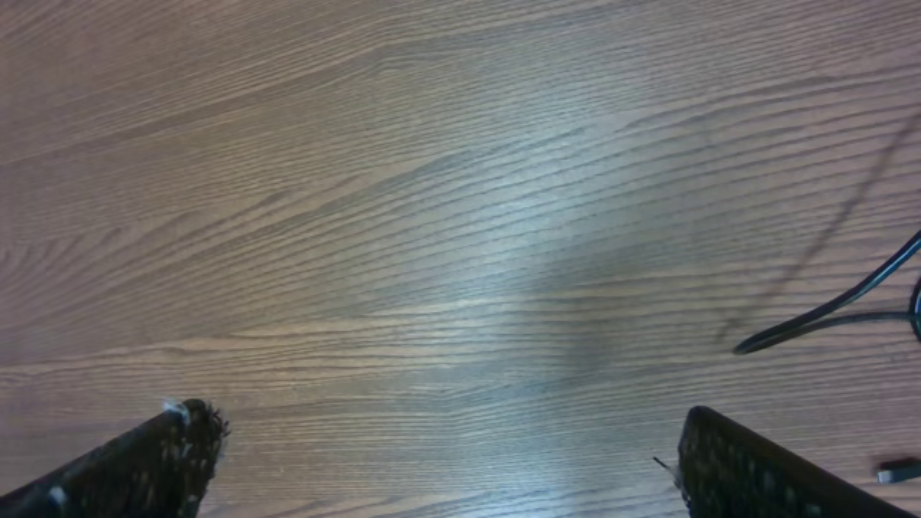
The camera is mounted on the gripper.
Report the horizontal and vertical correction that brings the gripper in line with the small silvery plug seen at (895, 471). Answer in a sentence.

Translate 30.4 cm right and 19.9 cm down.

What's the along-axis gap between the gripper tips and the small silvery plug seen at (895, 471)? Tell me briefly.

About 16.2 cm, forward only.

